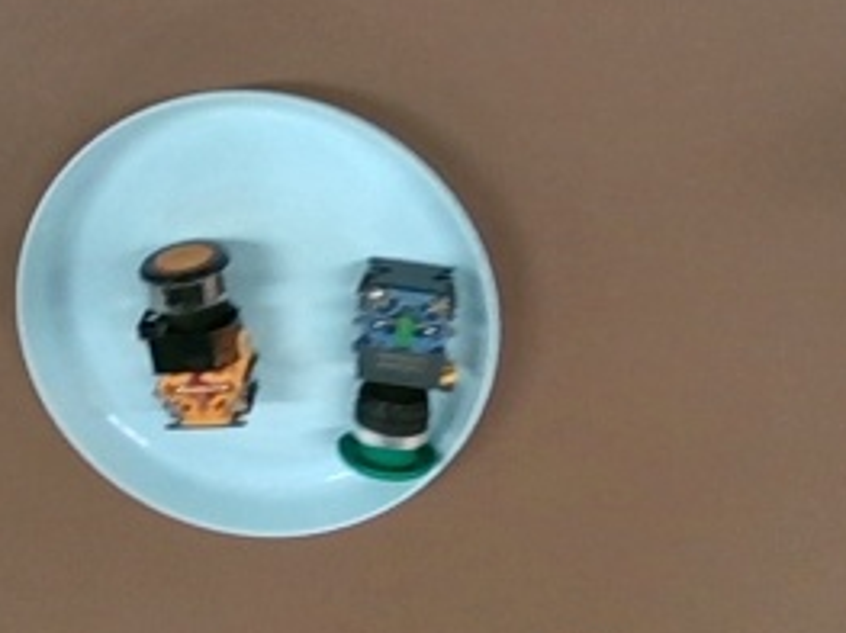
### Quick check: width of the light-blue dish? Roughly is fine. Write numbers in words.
Eighteen centimetres.

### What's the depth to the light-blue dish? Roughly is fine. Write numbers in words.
Forty-six centimetres.

